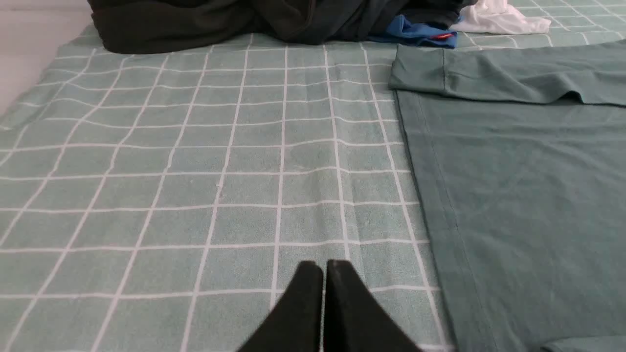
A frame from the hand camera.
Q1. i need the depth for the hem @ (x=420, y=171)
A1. 14 inches

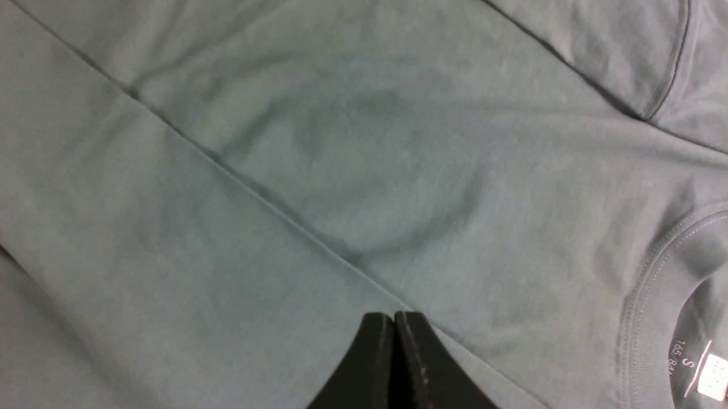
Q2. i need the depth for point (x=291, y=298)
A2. 9 inches

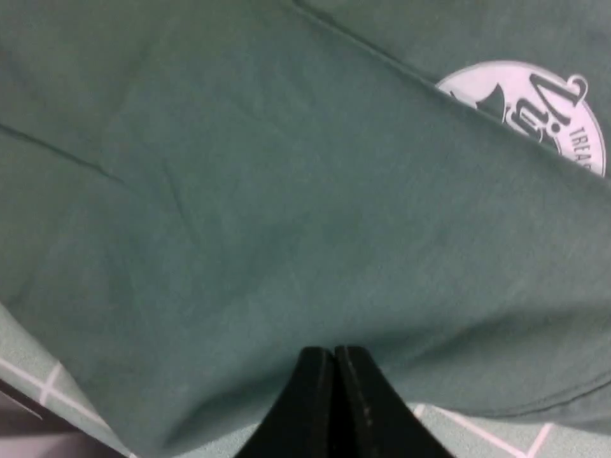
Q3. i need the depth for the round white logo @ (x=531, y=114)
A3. 9 inches

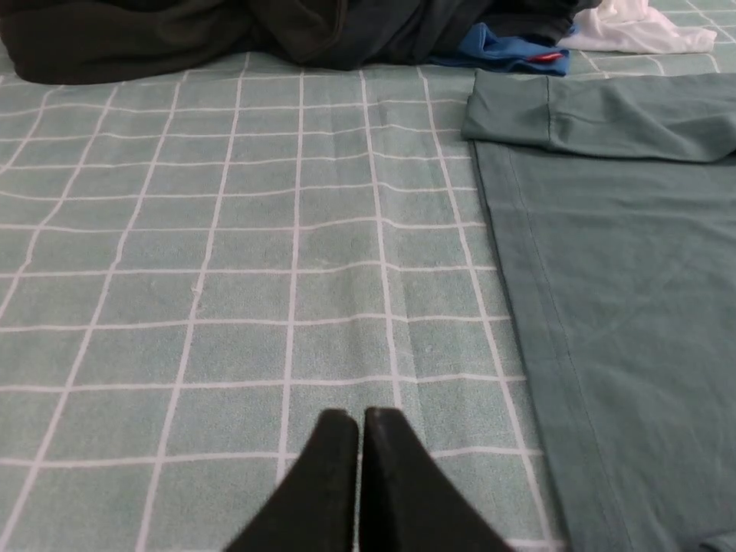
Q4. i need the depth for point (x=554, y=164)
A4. 18 inches

